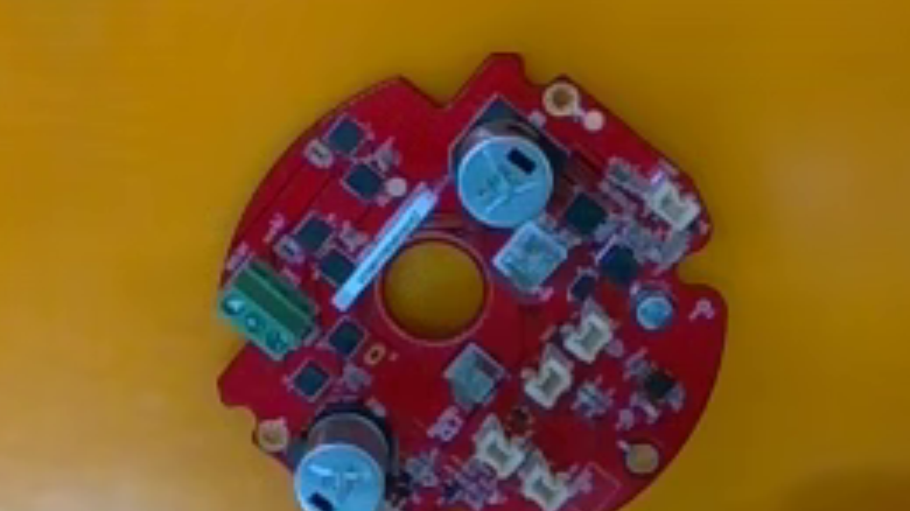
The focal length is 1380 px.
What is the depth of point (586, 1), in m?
0.249
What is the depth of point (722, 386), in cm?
26.8
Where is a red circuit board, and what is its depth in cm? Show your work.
Position in the image: (607, 400)
Opposite edges: (287, 156), (661, 467)
Size in pixels = sqrt((661 - 287)^2 + (467 - 156)^2) = 486 px
Actual size ≈ 9.0 cm
Depth = focal length * actual size / size in pixels = 1380 * 9.0 / 486 = 25.6 cm
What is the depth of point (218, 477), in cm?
27.2
